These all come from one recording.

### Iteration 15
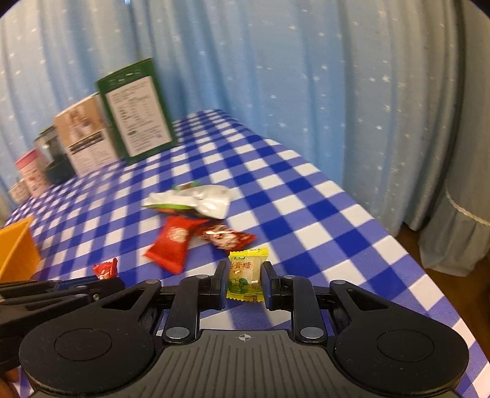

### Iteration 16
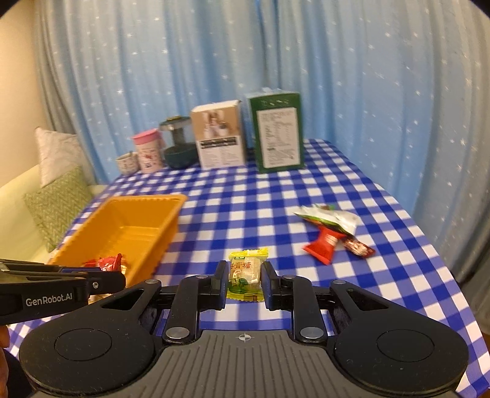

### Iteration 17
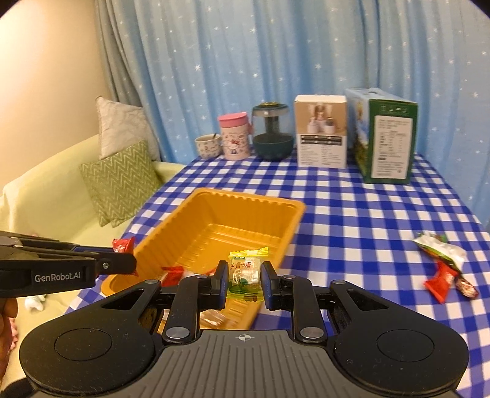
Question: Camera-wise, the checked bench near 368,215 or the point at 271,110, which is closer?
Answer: checked bench near 368,215

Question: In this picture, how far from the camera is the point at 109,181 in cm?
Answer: 107.5

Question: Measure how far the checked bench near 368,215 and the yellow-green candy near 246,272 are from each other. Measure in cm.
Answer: 36.1

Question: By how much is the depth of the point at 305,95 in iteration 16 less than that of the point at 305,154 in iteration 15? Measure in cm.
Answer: 13.5

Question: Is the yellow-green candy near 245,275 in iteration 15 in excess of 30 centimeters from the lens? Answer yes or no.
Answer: no

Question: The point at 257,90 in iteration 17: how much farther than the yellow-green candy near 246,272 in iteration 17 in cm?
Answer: 71.5

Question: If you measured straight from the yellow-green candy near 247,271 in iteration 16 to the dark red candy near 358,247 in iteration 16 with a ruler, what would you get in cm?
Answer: 25.5

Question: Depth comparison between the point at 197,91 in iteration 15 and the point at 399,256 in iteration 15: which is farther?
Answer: point at 197,91 in iteration 15

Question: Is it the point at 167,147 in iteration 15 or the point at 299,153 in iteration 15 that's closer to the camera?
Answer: point at 167,147 in iteration 15

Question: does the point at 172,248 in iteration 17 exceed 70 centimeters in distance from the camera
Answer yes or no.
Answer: no

